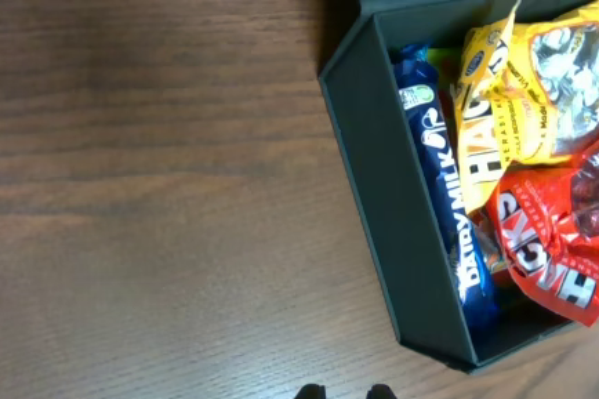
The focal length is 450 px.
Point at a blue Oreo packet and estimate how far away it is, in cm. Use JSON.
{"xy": [414, 71], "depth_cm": 24.9}
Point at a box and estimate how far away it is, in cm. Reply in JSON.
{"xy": [396, 22], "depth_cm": 22.2}
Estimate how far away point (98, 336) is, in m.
0.240
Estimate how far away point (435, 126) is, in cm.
23.2
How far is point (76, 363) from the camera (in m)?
0.236
